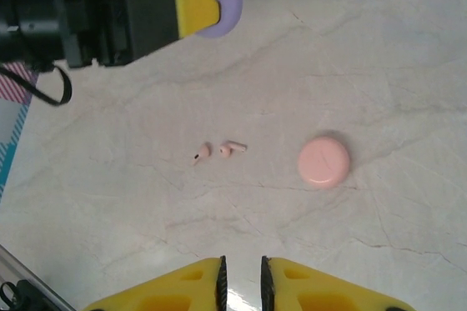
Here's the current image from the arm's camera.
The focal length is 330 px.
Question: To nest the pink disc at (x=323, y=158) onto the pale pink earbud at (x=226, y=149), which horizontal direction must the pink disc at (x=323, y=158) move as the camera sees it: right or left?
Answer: left

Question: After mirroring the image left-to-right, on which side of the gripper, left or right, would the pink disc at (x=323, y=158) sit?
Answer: left

